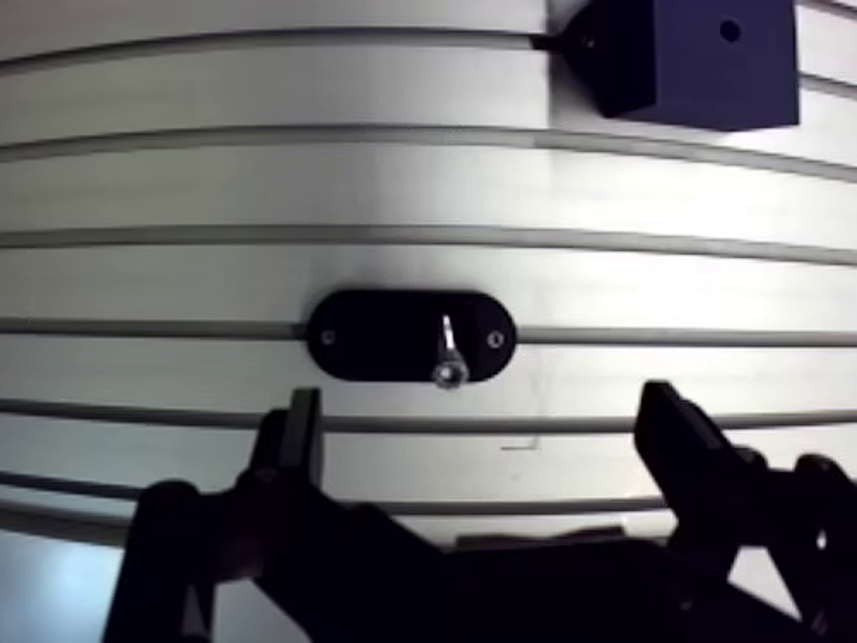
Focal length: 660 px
Operator: If you edit the photo so the small silver bolt at pixel (447, 351) and the dark blue block at pixel (697, 70) trade places, would the dark blue block at pixel (697, 70) then be on the left or right of the small silver bolt at pixel (447, 351)?
Robot: left
Operator: Suppose the picture is shown in a mirror. Does the dark blue block at pixel (697, 70) then appear on the left?
Robot: yes
